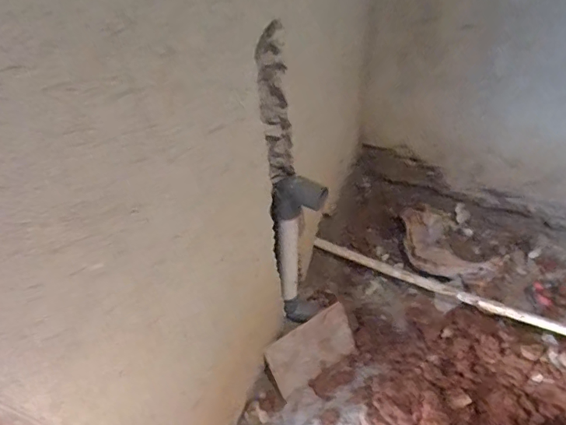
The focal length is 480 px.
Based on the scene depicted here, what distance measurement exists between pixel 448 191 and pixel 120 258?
1.274 meters

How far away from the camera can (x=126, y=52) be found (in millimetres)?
439

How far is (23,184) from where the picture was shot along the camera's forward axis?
1.228 feet

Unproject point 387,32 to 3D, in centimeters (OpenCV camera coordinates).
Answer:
(25.4, -43.8, 117.2)

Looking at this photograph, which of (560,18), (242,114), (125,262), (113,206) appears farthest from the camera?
(560,18)

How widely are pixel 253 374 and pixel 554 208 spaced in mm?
989

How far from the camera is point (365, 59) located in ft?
3.990

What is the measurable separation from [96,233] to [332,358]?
994mm

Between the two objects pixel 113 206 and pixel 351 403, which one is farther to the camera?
pixel 351 403

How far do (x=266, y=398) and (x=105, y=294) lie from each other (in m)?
0.860

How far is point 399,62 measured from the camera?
4.074ft

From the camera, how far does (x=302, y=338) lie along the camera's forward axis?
1293 millimetres

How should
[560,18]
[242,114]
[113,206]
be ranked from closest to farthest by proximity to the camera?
[113,206]
[242,114]
[560,18]

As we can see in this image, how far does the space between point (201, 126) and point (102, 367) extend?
0.309m

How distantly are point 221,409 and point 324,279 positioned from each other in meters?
0.552

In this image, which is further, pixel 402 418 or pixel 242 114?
pixel 402 418

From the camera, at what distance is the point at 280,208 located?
3.350ft

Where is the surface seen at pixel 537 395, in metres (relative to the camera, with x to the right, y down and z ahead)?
(0.683, 0.489, 1.293)

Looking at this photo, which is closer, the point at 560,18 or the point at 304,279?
the point at 560,18

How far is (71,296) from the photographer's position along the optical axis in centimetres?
46.6

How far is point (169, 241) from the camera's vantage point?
0.612m

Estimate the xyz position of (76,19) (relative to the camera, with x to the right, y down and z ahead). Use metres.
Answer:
(-0.156, -0.146, 0.365)

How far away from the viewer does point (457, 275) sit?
4.545 feet
